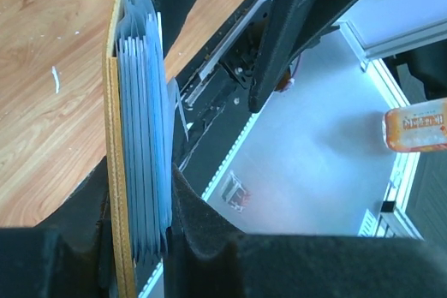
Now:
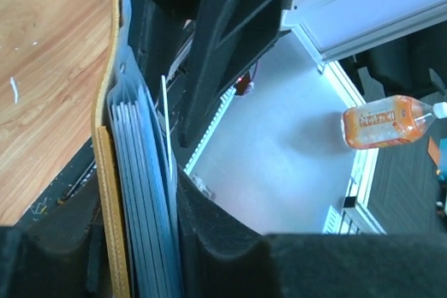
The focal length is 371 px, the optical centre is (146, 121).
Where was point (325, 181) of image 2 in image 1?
[363, 184]
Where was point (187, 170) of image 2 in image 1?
[223, 168]
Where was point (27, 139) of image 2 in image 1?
[67, 129]
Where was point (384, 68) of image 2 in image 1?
[426, 66]
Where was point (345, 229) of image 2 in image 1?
[381, 234]
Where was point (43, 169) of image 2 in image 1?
[81, 161]
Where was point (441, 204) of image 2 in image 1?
out of view
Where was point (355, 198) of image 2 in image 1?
[394, 202]
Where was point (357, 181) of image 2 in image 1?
[396, 185]
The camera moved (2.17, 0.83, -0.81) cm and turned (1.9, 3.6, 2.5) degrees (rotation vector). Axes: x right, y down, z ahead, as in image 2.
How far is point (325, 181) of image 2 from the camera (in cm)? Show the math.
Match in image 1: (363, 184)
Lens distortion: small
With the camera's turn undone = (363, 184) rotated by (-1.9, -3.6, -2.5) degrees = (337, 186)
Shift in x = 337 − 325 = 12 px
Pixels from centre = 337 − 146 = 191 px
Depth = (focal length × move right − pixels from centre × move ahead) / shift = (371 × 2.17 − 191 × (-0.81)) / 12 = (805.07 − (-154.71)) / 12 = 959.78 / 12 = 80.0 cm
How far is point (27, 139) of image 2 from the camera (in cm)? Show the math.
Match in image 1: (67, 129)
Lens distortion: small
With the camera's turn undone = (67, 129) rotated by (-1.9, -3.6, -2.5) degrees = (43, 146)
Shift in x = 43 − 27 = 16 px
Pixels from centre = 43 − 146 = -103 px
Depth = (focal length × move right − pixels from centre × move ahead) / shift = (371 × 2.17 − (-103) × (-0.81)) / 16 = (805.07 − 83.43) / 16 = 721.64 / 16 = 45.1 cm
